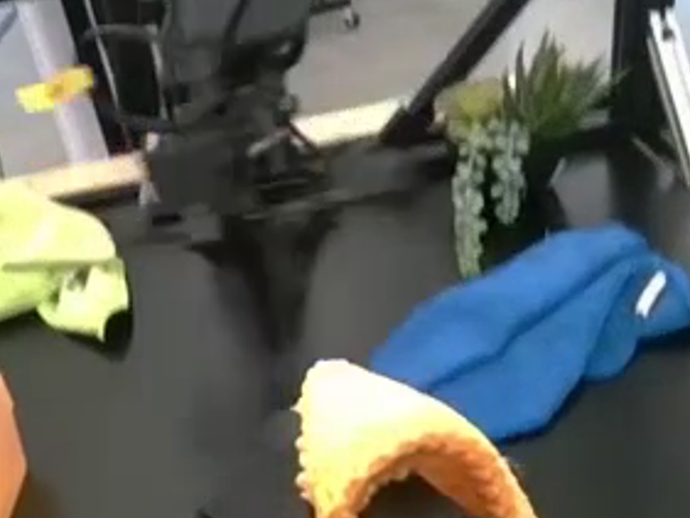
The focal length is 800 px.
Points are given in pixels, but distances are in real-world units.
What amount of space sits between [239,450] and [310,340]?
108 mm

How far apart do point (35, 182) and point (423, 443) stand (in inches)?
32.74

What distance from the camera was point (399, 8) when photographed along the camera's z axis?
3808mm

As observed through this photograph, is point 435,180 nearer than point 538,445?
No

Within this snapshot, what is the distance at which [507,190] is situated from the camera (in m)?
0.623

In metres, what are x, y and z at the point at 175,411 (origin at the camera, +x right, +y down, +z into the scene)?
(-0.110, 0.099, 0.502)

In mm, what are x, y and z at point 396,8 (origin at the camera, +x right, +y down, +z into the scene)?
(221, -1148, 3815)

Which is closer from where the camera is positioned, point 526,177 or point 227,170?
point 227,170

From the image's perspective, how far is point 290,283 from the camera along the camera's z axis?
1.992 ft

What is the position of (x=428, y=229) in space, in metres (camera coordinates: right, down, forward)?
(0.063, -0.022, 0.647)

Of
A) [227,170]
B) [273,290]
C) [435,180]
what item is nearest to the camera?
[227,170]

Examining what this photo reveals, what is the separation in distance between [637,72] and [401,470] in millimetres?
681

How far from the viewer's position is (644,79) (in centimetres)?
70.0

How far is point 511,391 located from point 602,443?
0.057 m

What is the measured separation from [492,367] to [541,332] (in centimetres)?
3.6

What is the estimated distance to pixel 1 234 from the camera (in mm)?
615

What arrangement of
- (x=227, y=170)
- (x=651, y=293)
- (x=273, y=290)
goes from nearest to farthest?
(x=227, y=170)
(x=651, y=293)
(x=273, y=290)

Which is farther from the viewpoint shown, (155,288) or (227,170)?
(155,288)

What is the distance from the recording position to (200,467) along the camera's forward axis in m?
0.457

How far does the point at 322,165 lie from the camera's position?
28.50 inches

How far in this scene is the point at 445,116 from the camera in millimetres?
673

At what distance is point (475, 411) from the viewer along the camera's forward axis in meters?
0.471

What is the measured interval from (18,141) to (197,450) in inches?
118.99
